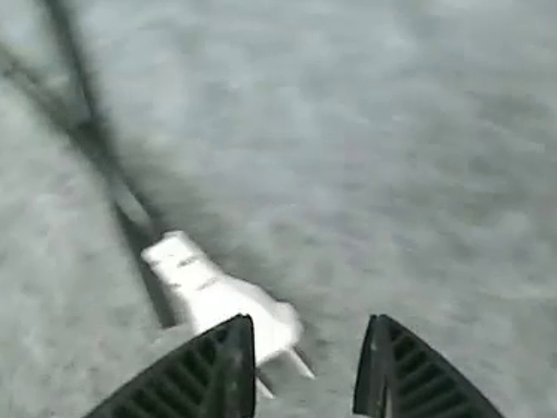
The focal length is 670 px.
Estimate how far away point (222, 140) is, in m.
0.160
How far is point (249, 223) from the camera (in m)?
0.168
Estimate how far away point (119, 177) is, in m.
0.163
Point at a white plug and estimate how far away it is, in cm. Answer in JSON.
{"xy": [211, 297], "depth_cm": 16.5}
